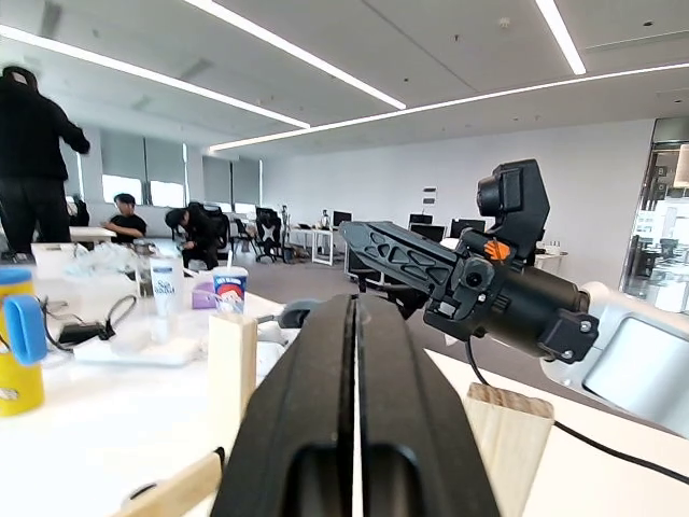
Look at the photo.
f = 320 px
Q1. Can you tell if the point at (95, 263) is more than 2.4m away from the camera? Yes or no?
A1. No

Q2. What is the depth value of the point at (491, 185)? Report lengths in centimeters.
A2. 21.9cm

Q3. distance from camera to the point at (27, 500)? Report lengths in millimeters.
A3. 335mm

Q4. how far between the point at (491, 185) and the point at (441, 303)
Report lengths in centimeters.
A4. 8.6cm

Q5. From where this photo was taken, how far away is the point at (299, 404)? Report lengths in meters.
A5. 0.063m

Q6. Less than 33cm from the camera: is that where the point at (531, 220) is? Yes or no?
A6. Yes

